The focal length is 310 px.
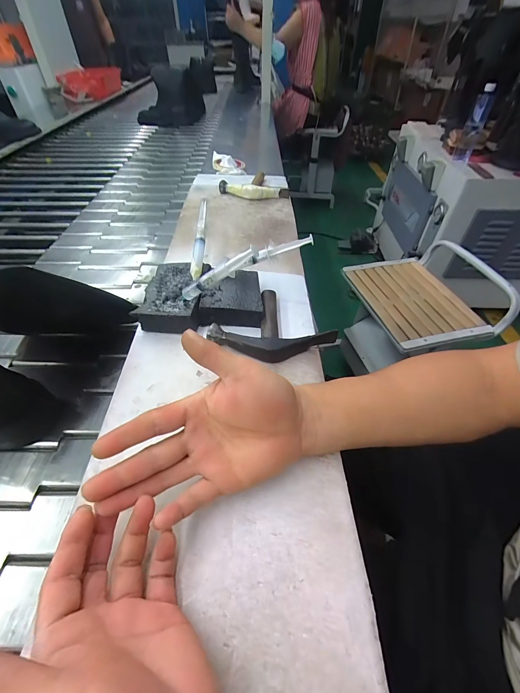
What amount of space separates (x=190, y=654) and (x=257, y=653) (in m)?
0.054

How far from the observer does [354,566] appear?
0.825 ft

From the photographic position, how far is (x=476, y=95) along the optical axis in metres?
1.361

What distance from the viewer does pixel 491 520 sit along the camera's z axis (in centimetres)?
41.9

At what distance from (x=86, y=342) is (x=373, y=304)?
739mm

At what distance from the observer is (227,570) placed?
246mm

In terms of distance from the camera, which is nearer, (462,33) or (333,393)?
(333,393)

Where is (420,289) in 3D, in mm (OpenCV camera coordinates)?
(499, -177, 948)

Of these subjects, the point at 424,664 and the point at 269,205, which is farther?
the point at 269,205

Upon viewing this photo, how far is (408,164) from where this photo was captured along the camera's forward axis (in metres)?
1.498

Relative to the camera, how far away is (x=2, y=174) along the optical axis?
1.028 m

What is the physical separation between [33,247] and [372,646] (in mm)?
889

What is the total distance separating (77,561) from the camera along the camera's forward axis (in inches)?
8.11

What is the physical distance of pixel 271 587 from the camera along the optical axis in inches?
9.48

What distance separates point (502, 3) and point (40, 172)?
5.705ft

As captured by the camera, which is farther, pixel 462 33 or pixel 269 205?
pixel 462 33

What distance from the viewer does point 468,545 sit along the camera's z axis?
419mm

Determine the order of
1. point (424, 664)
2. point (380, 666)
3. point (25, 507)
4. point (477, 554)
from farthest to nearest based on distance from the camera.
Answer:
point (477, 554) → point (424, 664) → point (25, 507) → point (380, 666)

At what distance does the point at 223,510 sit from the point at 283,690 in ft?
0.387

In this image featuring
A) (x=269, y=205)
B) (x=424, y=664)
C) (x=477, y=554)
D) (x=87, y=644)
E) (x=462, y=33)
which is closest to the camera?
(x=87, y=644)

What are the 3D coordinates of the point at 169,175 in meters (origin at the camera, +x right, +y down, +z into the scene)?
(-0.298, -0.564, 1.005)

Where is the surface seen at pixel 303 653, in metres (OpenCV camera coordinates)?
(0.031, 0.216, 0.215)

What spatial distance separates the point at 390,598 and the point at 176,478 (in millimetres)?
374
